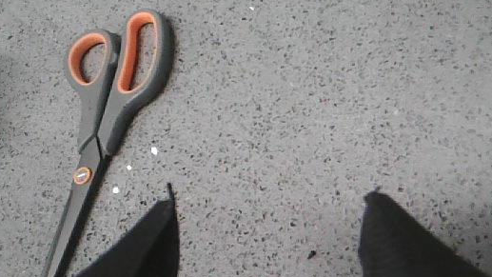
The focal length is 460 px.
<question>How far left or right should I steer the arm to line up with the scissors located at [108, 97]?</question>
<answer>10 centimeters to the left.</answer>
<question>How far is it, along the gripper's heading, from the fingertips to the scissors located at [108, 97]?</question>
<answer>18 centimeters.</answer>
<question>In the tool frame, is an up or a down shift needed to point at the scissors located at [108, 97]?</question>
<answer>Down.</answer>
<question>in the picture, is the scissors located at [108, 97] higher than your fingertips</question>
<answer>Yes.</answer>
